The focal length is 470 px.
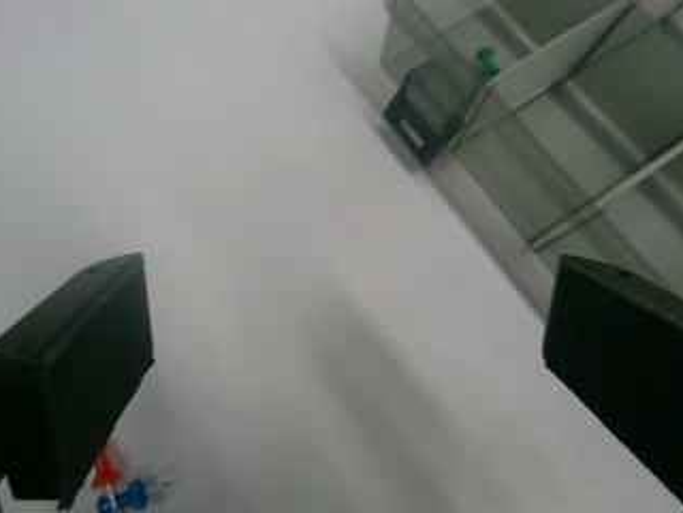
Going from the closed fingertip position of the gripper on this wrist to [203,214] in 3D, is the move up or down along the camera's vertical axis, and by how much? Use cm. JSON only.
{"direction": "up", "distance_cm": 2.2}

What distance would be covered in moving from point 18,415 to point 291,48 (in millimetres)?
175

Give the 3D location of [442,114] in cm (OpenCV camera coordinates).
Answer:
(3.4, -4.8, 15.8)

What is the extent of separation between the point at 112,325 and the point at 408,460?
11.1 cm

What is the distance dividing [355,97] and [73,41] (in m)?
0.120

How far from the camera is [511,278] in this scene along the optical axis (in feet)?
0.568

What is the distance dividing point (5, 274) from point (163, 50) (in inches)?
4.24

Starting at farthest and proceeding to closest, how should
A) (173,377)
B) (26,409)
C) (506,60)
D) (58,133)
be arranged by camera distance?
(506,60) → (58,133) → (173,377) → (26,409)

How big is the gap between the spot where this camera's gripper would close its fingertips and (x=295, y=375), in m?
0.056

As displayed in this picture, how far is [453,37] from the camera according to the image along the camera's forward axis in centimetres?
20.0

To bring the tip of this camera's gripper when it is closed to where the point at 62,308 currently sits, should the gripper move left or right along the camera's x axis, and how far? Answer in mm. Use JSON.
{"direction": "left", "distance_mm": 42}

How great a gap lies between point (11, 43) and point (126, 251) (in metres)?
0.107

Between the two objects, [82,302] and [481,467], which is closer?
[82,302]

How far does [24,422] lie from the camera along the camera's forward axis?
0.190 ft

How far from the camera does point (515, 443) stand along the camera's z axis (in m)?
0.157

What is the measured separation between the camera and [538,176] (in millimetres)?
148

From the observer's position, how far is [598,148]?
19.2 centimetres

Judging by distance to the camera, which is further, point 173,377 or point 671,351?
point 173,377

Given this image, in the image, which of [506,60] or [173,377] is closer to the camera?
[173,377]

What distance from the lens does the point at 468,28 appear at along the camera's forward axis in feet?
0.665

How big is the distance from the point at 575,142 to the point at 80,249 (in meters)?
0.194

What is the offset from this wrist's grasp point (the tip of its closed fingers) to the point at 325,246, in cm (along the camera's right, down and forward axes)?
(-0.5, -1.0, 5.7)

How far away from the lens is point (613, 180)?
0.619ft

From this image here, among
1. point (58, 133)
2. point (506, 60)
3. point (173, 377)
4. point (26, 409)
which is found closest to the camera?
point (26, 409)

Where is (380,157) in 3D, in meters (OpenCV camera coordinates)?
(0.015, -0.039, 0.182)

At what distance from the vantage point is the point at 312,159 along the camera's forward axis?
0.179 meters

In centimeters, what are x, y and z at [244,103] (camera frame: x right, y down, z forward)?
(-3.9, -6.1, 18.3)
